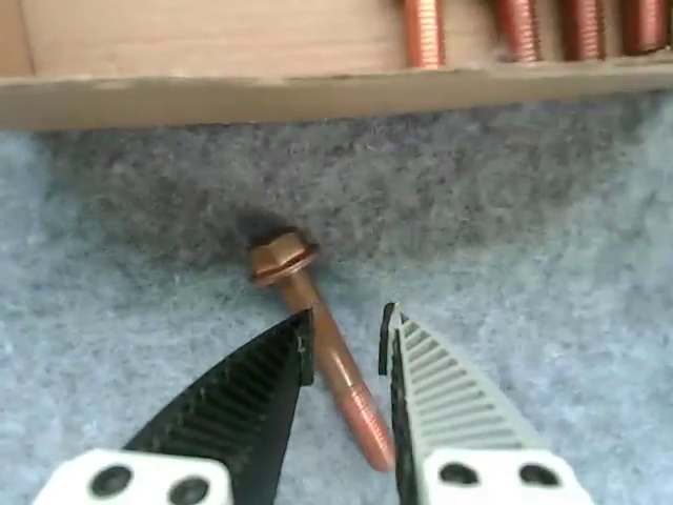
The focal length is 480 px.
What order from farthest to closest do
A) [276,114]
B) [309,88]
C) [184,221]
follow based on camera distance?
[184,221] → [276,114] → [309,88]

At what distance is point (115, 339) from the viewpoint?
0.405 ft

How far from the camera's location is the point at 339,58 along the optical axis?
118 millimetres

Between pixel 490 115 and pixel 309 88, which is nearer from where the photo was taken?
pixel 309 88

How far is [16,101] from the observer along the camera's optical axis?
0.236ft

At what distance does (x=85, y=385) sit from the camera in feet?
0.409

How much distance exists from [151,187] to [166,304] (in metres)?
0.030

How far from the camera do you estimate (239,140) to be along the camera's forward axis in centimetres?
11.9

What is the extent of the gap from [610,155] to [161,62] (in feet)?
0.385

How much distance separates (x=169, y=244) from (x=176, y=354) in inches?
1.14

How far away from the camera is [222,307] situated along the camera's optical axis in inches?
4.91

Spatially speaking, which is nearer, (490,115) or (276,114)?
(276,114)

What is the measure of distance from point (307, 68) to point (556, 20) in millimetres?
65

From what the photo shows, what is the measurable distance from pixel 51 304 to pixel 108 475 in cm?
6.4

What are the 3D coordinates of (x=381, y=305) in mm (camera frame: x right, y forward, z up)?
(14, 128, -16)

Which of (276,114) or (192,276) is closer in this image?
(276,114)

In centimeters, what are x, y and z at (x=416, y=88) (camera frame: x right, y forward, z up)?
(1.5, 7.9, 2.6)

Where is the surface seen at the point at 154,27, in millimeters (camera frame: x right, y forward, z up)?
(-41, 113, 52)

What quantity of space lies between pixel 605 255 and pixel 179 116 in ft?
0.378

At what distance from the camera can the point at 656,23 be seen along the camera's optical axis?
11.4 cm

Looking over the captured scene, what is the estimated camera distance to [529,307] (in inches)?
5.17

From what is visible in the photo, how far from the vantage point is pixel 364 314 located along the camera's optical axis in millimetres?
128

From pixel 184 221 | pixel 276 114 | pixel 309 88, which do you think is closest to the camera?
pixel 309 88
